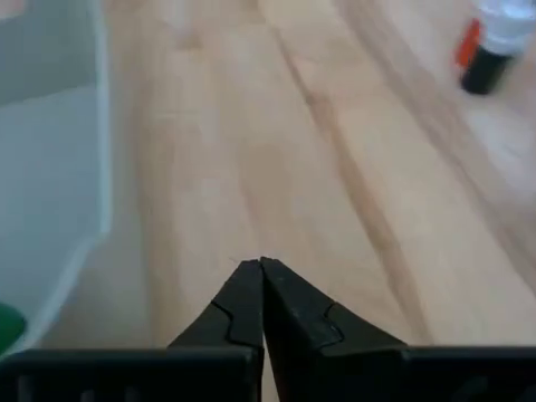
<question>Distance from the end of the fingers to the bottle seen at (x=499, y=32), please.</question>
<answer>Roughly 16.1 cm.</answer>
